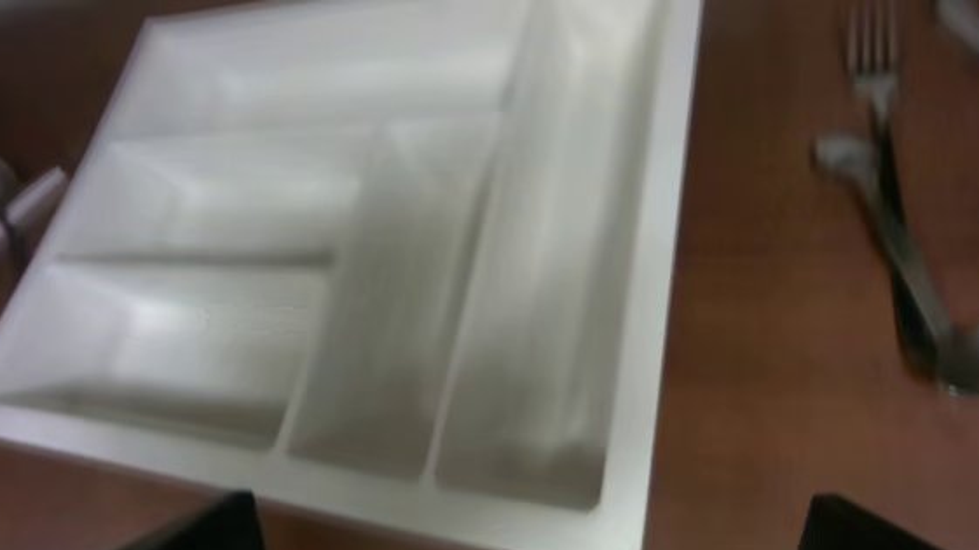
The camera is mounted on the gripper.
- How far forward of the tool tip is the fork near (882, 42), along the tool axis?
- 27.5 cm
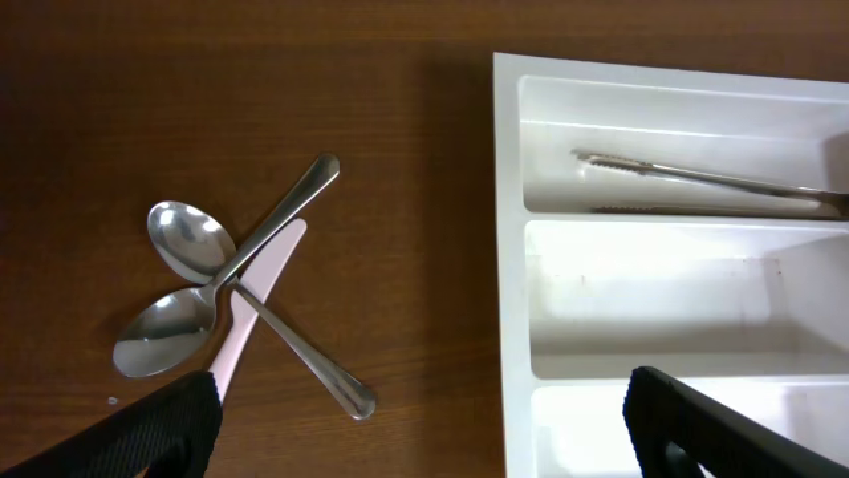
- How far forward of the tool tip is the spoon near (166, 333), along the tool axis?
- 14.1 cm
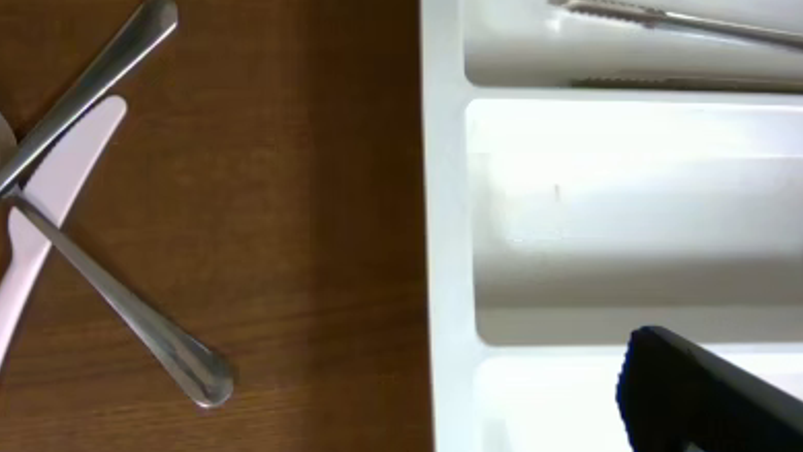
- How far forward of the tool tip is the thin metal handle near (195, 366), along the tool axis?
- 14.0 cm
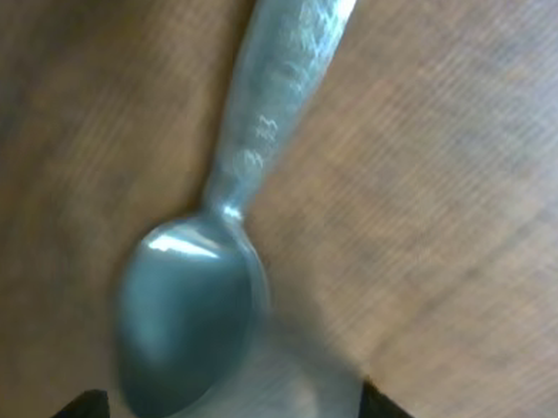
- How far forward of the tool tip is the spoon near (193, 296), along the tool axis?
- 1.0 cm
